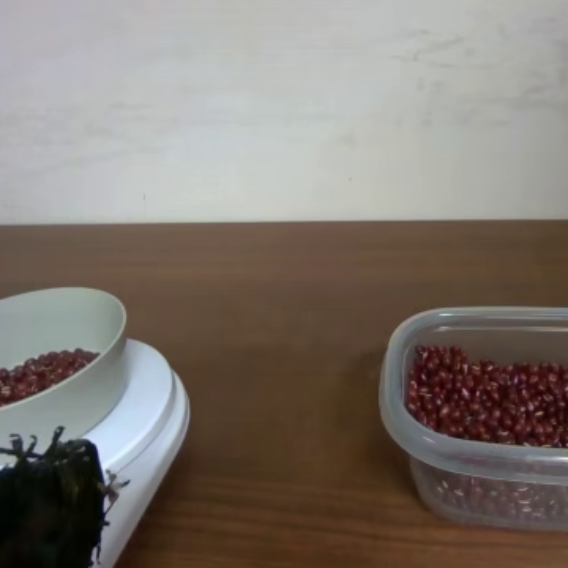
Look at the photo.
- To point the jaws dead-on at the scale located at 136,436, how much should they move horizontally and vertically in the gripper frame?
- 4.9 inches left, 5.0 inches down
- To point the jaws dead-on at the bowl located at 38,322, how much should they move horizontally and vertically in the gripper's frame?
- 8.3 inches left, 3.6 inches down
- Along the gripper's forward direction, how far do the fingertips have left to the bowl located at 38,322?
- 8.7 inches
